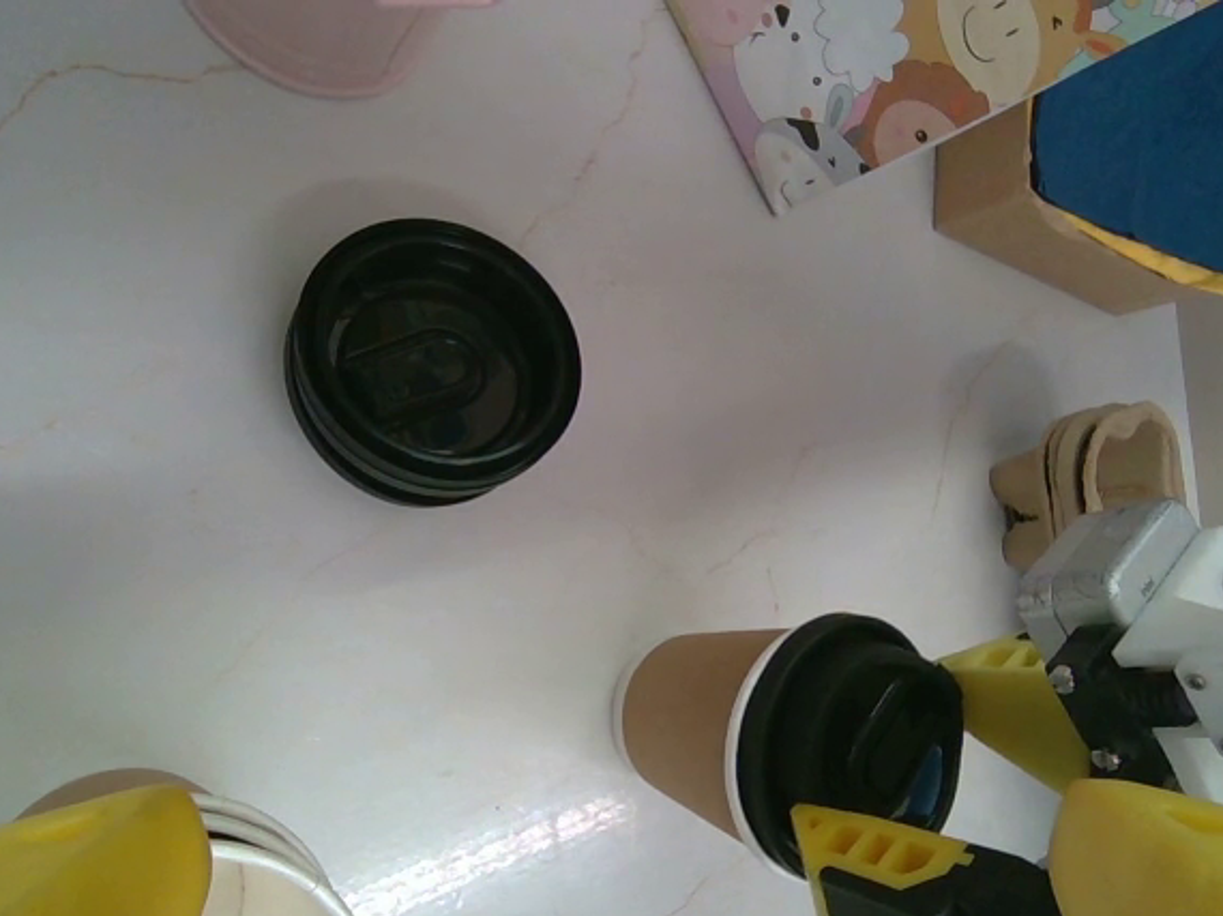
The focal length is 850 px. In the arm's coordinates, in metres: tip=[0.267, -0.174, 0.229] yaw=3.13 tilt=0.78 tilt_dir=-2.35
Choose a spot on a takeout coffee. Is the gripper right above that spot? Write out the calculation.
Takeout coffee: at (702, 730)
Going straight down, the gripper lands at: (255, 674)
Gap right in the picture ≈ 0.126 m
Gap up in the picture ≈ -0.022 m
Picture right, in the arm's axes = (cos(yaw), sin(yaw)) = (cos(3.13), sin(3.13)) = (-1.000, 0.012)
Picture up, in the arm's axes = (-sin(yaw), cos(yaw)) = (-0.012, -1.000)
Move = gap right × picture right + gap up × picture up = 0.126 × (-1.000, 0.012) + (-0.022) × (-0.012, -1.000) = (-0.126, 0.024) m
Goal = tip + move = (0.267, -0.174) + (-0.126, 0.024) = (0.141, -0.150) m
Distance to move = √((-0.126)² + 0.024²) = 0.128 m
Lined up (within 0.02 m)? 0.128 ≥ 0.02, so no
